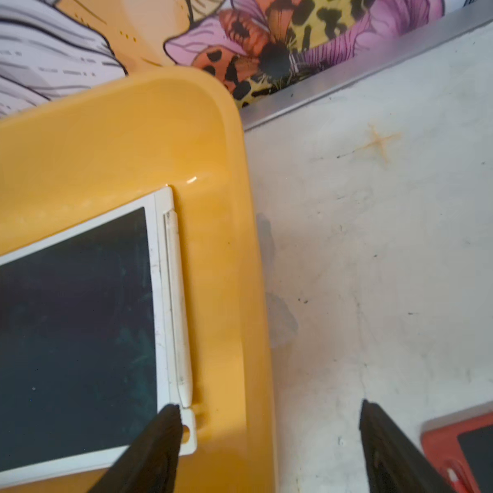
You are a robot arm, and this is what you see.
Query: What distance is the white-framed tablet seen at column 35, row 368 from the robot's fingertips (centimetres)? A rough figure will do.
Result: 19
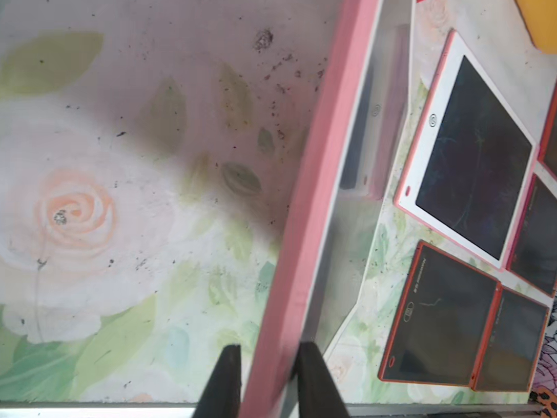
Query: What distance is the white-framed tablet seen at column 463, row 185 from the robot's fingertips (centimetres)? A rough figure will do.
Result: 39
